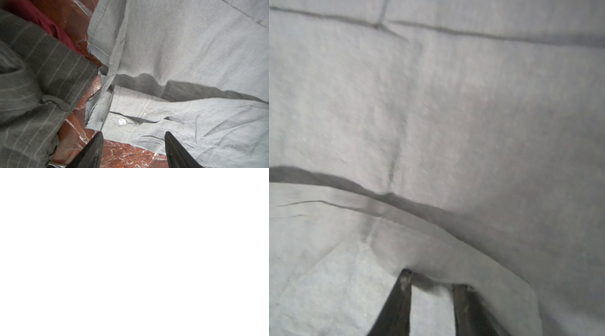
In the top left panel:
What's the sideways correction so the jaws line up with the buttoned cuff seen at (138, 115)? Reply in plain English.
0.3 in right.

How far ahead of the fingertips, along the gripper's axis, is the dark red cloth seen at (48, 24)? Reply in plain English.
2.7 in ahead.

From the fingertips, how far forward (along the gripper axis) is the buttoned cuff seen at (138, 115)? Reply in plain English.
2.2 in.

